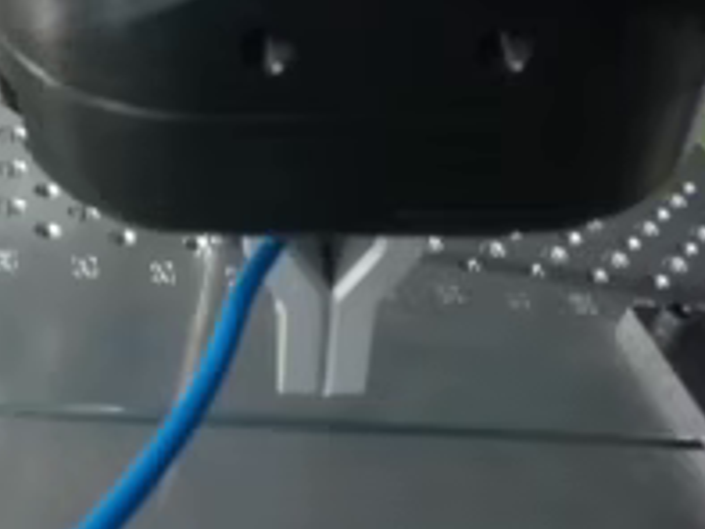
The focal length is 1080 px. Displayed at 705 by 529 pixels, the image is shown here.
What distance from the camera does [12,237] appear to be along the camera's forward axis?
272 mm

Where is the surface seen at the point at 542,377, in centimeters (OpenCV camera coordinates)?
(4.8, 2.9, 28.1)

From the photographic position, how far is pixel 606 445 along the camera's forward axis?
0.866 ft

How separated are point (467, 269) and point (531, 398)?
5.5 centimetres

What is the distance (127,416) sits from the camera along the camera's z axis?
0.751 feet

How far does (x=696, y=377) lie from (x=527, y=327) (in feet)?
0.143

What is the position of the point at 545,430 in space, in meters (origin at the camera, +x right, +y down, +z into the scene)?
(0.046, 0.040, 0.262)

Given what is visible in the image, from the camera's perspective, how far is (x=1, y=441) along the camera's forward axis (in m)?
0.214

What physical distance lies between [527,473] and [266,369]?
2.50 inches

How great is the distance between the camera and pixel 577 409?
0.895 feet

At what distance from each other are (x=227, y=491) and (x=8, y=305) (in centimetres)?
7.4

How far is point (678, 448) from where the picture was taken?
0.270 metres

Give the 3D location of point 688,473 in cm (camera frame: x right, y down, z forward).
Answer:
(7.8, 4.9, 26.3)

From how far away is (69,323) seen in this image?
0.820ft

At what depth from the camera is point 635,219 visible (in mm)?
366

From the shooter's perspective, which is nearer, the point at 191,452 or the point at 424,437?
the point at 191,452

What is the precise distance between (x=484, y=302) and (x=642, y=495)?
7.2 centimetres

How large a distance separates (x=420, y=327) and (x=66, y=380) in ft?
0.316

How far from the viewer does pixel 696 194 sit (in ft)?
1.292
